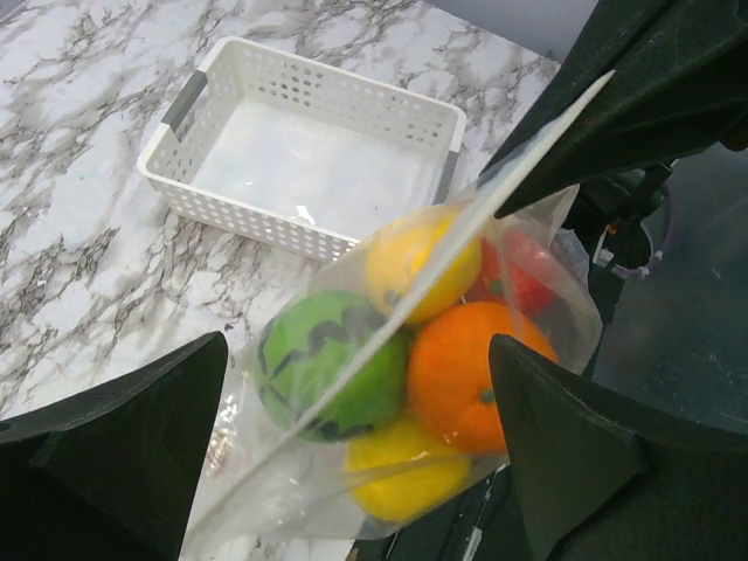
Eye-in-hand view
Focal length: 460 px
How far must you still advance to be level with the bag at (x=359, y=420)? In cm, please.
1.1 centimetres
how far is the yellow fruit at (x=403, y=496) off the gripper centerline, left or right? In cm, please.
2.0 centimetres to the right
